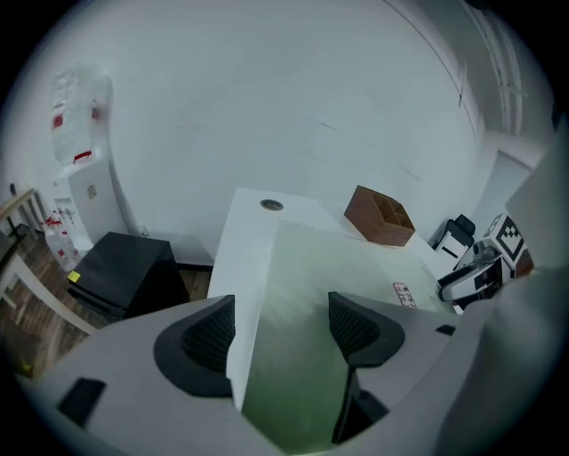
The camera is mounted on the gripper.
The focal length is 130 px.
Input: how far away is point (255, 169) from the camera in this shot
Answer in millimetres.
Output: Close to 600 millimetres.
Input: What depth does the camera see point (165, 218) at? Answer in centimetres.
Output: Its depth is about 64 centimetres.
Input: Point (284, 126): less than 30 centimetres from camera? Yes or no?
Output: No.
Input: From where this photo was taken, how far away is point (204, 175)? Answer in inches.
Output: It's roughly 22 inches from the lens.
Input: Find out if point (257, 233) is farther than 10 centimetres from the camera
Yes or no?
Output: Yes.
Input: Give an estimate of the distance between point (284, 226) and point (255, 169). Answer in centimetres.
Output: About 43 centimetres.
